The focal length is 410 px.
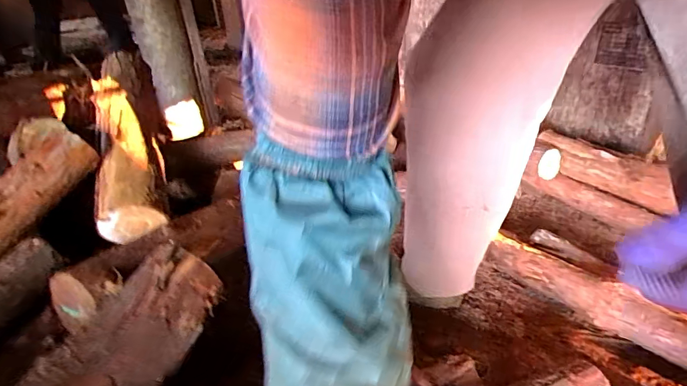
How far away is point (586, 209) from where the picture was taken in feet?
3.190

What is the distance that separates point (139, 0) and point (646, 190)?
4.922 feet

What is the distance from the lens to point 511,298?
30.36 inches

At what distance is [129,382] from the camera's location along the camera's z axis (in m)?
0.496

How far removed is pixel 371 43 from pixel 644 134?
111.7cm

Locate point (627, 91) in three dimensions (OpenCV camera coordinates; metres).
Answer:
(0.709, -0.253, 1.034)

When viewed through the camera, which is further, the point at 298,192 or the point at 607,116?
the point at 607,116

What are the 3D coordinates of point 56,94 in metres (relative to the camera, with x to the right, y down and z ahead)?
(-0.812, -0.279, 1.172)

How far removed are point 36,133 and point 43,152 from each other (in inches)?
14.20

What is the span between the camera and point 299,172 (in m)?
0.244

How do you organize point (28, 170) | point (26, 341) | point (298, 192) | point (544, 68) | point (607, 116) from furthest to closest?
1. point (607, 116)
2. point (28, 170)
3. point (26, 341)
4. point (544, 68)
5. point (298, 192)

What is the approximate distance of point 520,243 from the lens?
2.563ft

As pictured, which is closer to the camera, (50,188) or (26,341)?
(26,341)

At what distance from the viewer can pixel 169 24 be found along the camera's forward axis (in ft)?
4.610

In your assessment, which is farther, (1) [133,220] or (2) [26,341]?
(1) [133,220]

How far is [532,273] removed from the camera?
751 millimetres

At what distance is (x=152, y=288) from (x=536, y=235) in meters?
0.694

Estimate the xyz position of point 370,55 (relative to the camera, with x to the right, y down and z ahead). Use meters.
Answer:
(0.014, -0.071, 0.213)

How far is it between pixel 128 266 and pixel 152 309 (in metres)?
0.128

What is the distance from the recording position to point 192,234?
75.5cm

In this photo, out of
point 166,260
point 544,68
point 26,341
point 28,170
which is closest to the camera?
point 544,68

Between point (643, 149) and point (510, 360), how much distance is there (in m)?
0.769

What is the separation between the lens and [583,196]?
0.987 metres
